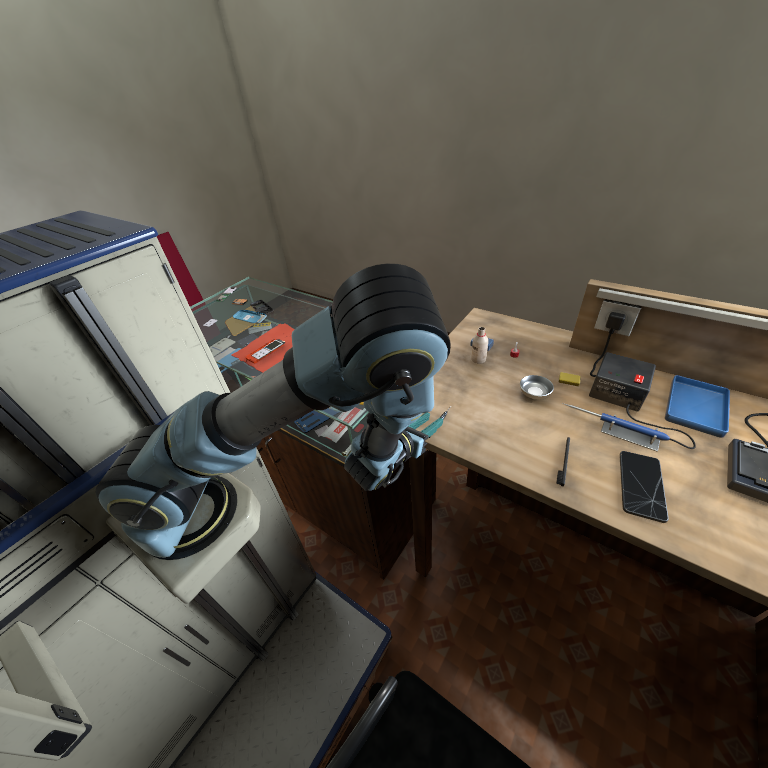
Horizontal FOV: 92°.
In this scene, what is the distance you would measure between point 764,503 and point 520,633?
0.992 m

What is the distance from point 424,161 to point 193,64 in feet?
5.101

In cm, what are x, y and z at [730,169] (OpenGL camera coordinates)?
(134.7, 83.4, -144.7)

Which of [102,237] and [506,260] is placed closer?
[102,237]

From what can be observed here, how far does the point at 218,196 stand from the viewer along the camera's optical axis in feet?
8.687

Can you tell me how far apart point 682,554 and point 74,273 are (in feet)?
3.396

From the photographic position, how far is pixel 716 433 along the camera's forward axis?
0.800 m

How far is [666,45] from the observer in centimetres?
135.9

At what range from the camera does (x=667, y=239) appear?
5.526 feet

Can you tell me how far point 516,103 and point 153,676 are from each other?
2431 millimetres

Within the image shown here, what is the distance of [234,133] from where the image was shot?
259.8 cm

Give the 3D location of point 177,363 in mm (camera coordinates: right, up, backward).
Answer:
(-370, 37, -667)

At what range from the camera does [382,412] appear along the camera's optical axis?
426 millimetres

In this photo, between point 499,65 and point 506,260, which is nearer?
point 499,65

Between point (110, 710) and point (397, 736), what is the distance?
2.045 ft

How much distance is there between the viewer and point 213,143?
250.5 centimetres

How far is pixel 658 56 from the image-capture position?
4.546ft

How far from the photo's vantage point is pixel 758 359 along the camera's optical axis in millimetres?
840

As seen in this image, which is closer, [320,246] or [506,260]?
[506,260]

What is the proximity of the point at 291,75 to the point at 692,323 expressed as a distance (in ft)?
8.428

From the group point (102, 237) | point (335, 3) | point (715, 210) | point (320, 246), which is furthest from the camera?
point (320, 246)

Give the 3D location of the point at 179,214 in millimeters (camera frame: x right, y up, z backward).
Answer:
(-1358, 1126, -2474)

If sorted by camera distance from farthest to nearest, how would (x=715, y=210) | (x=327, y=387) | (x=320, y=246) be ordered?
(x=320, y=246), (x=715, y=210), (x=327, y=387)
